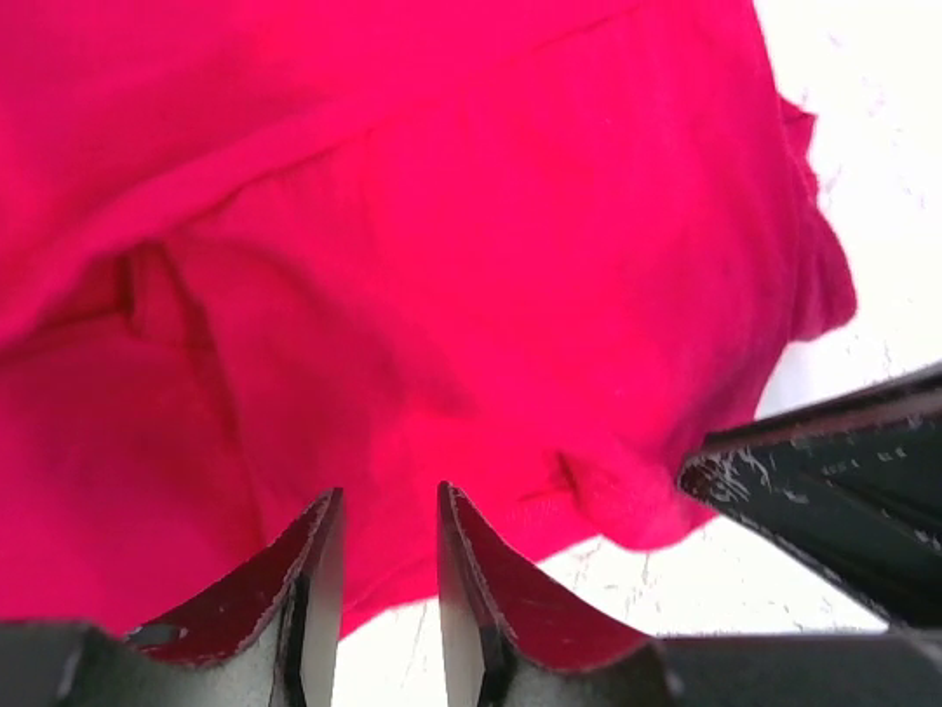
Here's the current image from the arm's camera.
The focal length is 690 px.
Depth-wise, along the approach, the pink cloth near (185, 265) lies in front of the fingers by 3.6 cm.
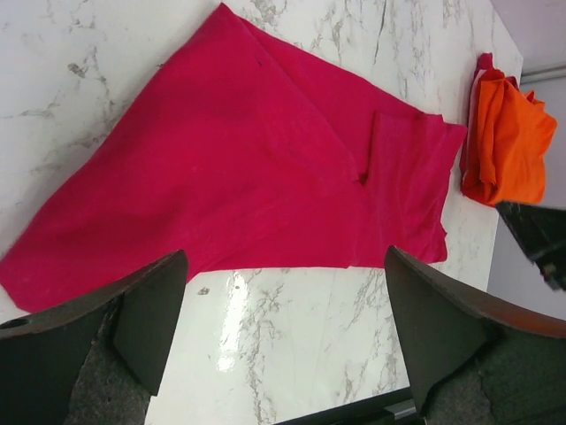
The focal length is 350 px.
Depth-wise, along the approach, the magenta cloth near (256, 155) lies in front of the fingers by 16.0 cm.
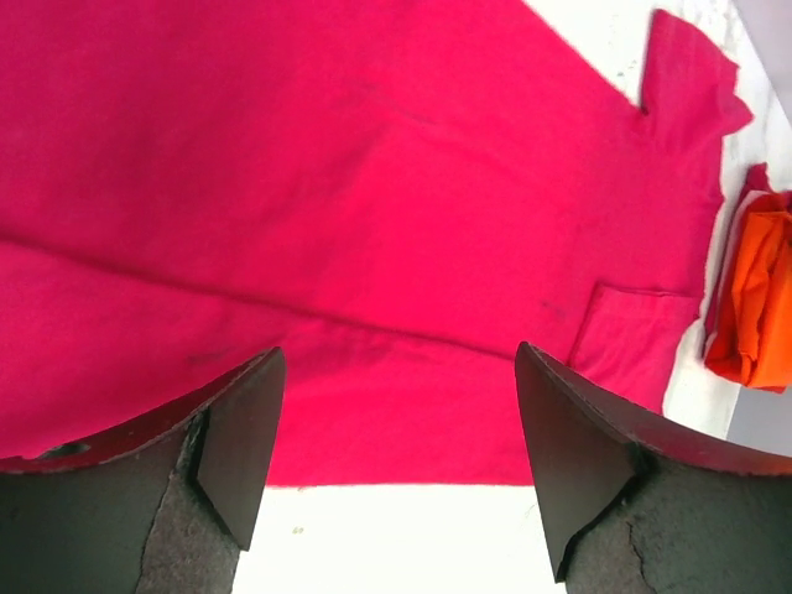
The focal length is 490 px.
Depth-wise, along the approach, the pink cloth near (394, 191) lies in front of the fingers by 14.5 cm.
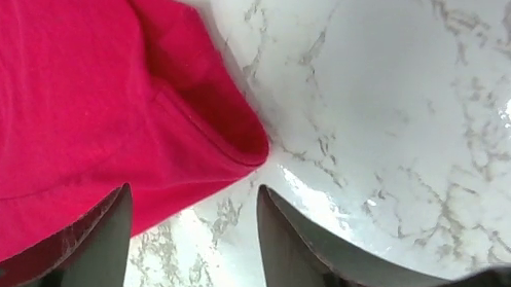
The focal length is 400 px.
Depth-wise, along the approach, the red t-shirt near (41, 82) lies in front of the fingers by 11.5 cm.
